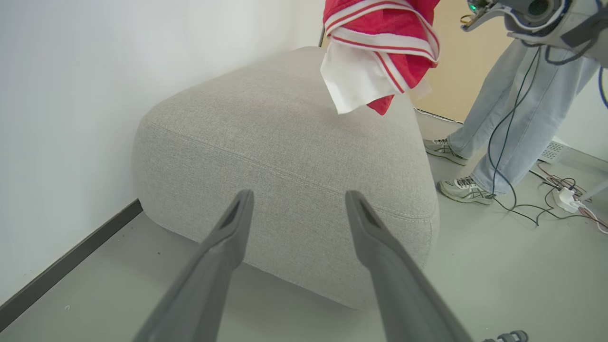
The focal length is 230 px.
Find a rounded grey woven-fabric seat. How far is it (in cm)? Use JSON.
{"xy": [285, 143], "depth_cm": 35.9}
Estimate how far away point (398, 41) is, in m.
0.275
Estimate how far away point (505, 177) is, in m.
0.921
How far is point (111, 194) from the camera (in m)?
0.505
